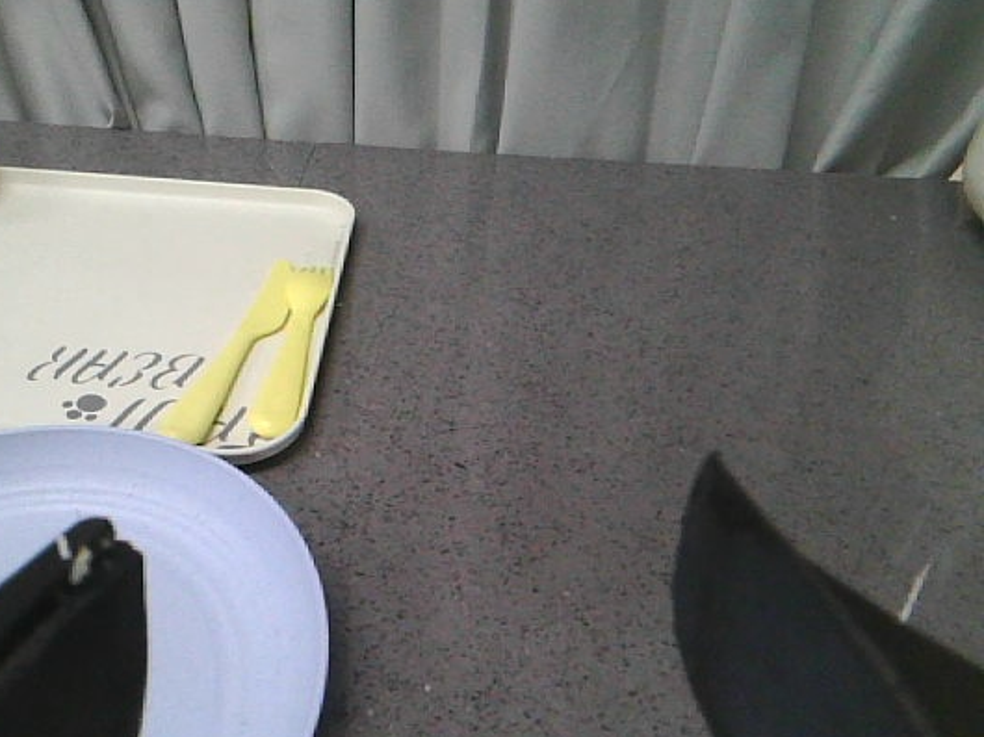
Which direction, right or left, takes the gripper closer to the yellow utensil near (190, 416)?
Left
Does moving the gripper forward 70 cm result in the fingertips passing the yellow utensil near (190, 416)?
Yes
